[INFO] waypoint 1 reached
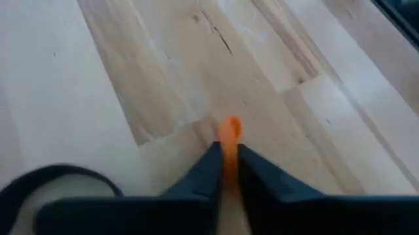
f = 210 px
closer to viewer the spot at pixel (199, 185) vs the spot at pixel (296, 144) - the spot at pixel (199, 185)
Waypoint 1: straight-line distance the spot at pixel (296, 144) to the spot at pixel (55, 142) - 0.104 meters
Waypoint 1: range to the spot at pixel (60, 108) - 0.085 meters
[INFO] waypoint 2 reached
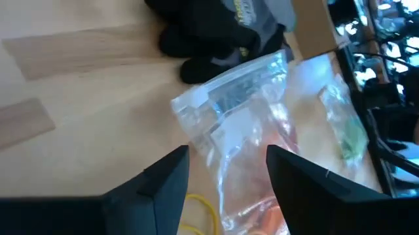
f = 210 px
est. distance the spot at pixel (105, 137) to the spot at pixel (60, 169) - 0.025 meters
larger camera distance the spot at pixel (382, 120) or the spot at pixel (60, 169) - the spot at pixel (382, 120)
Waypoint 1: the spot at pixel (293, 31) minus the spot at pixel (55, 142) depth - 0.050 meters
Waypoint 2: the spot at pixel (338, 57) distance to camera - 0.506 meters
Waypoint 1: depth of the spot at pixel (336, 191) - 0.100 meters
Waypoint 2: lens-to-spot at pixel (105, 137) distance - 0.113 meters
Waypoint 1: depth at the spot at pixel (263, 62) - 0.117 meters
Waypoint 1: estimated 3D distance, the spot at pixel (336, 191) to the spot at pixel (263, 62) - 0.074 meters
